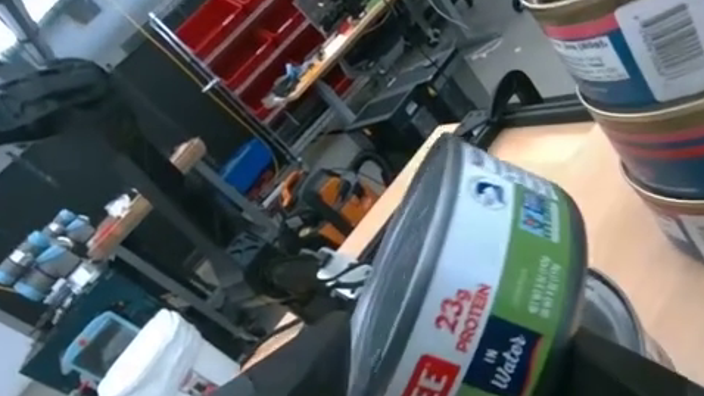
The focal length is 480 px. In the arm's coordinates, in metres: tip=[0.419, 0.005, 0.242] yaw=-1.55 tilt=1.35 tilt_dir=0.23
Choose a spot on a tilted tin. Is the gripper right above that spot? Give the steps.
Tilted tin: at (472, 323)
Spot straight below the gripper: (453, 332)
Gap right in the image ≈ 0.014 m
Gap up in the image ≈ -0.015 m
Image right, in the arm's axes = (cos(yaw), sin(yaw)) = (cos(-1.55), sin(-1.55)) = (0.021, -1.000)
Image up, in the arm's axes = (-sin(yaw), cos(yaw)) = (1.000, 0.021)
Move = gap right × image right + gap up × image up = 0.014 × (0.021, -1.000) + (-0.015) × (1.000, 0.021) = (-0.015, -0.014) m
Target = tip + move = (0.419, 0.005) + (-0.015, -0.014) = (0.404, -0.009) m
Distance to move = √((-0.015)² + (-0.014)²) = 0.021 m
Lined up (within 0.02 m)? 0.021 ≥ 0.02, so no
